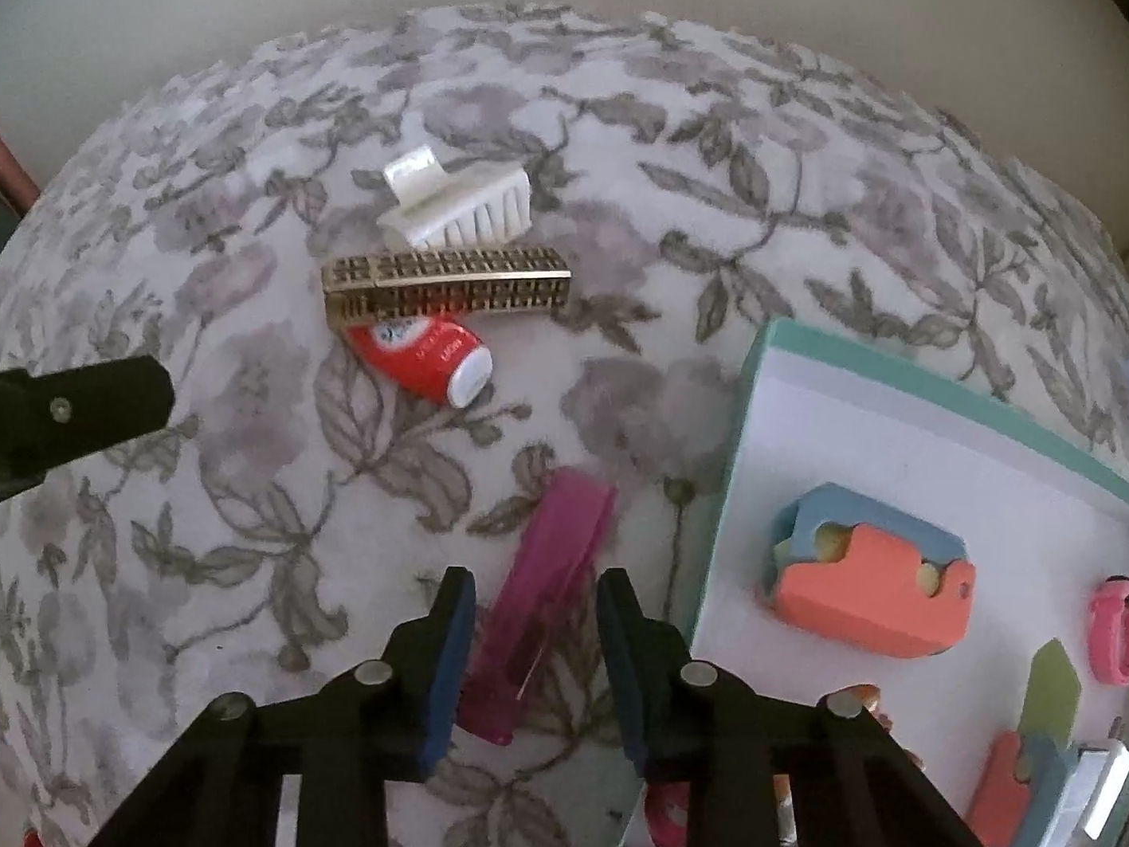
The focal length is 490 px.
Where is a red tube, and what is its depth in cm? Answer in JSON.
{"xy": [421, 358], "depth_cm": 14.6}
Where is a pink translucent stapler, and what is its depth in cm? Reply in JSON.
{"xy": [540, 598], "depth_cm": 13.0}
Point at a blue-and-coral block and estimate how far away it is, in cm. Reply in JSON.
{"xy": [870, 586], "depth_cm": 10.4}
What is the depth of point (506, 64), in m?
0.234
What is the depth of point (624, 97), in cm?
21.0
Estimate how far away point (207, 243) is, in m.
0.209
